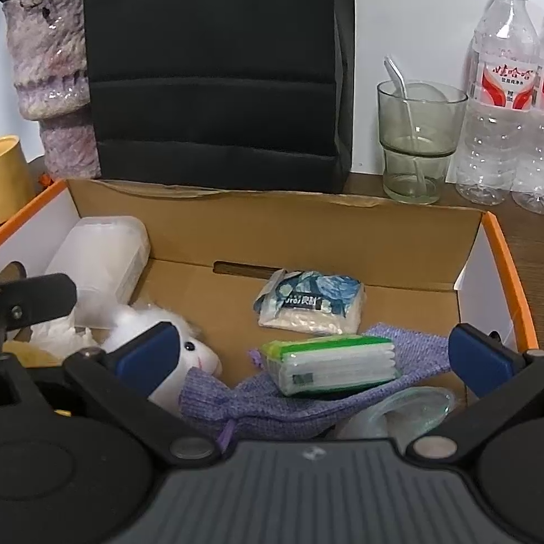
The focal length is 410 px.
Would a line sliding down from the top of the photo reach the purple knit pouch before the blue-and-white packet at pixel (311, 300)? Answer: no
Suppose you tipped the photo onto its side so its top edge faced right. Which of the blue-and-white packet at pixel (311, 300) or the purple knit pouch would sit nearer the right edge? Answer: the blue-and-white packet
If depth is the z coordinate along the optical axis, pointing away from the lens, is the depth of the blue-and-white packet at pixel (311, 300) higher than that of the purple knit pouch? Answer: yes
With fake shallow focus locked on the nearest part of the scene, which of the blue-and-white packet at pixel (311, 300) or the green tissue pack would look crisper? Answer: the green tissue pack
